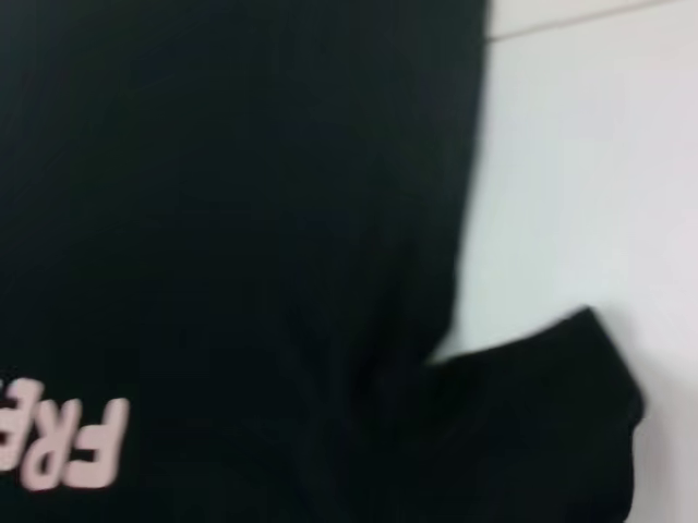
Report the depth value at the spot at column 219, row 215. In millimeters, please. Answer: 397 millimeters.
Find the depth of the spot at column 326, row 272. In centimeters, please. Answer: 34.1 centimeters.
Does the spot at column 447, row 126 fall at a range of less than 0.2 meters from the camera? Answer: Nope.
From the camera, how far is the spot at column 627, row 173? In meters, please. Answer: 0.288 meters.
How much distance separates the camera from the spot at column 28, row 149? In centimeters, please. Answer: 52.8 centimeters.
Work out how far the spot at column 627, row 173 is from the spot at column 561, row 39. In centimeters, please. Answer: 8.9 centimeters.
